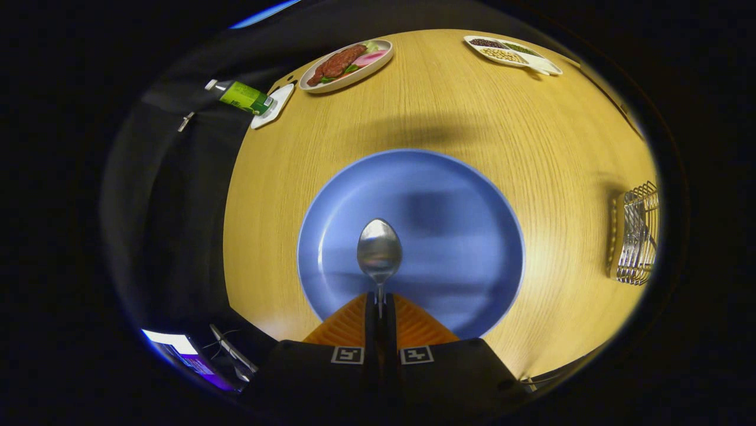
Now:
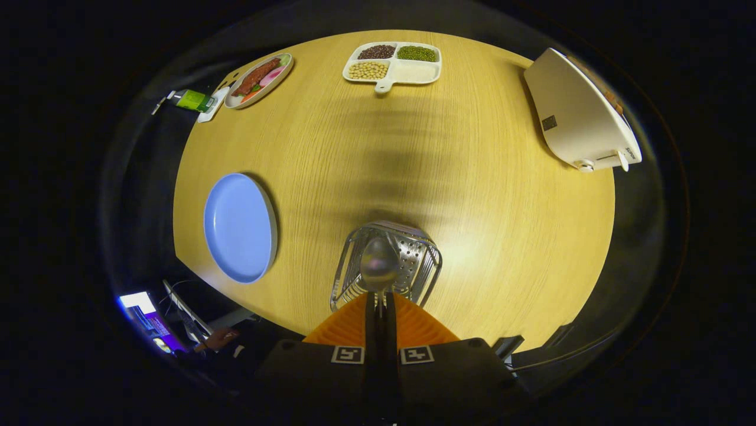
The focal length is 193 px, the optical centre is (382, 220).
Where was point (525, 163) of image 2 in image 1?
out of view
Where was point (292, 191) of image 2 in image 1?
[513, 175]
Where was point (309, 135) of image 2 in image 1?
[497, 104]
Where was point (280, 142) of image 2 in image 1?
[452, 112]
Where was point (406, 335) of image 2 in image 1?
on the gripper
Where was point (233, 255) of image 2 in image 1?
hidden
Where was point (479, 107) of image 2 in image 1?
out of view
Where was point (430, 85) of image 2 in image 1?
[559, 76]
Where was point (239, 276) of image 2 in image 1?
hidden
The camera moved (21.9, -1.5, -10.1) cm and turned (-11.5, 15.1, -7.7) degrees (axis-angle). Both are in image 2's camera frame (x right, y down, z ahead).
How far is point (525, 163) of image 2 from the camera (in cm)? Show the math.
In image 1: out of view, so can't triangulate
Estimated depth ≈ 19.5 cm
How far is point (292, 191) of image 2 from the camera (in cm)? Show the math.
In image 1: (513, 175)
Lens distortion: too large to triangulate
Estimated depth ≈ 26.0 cm
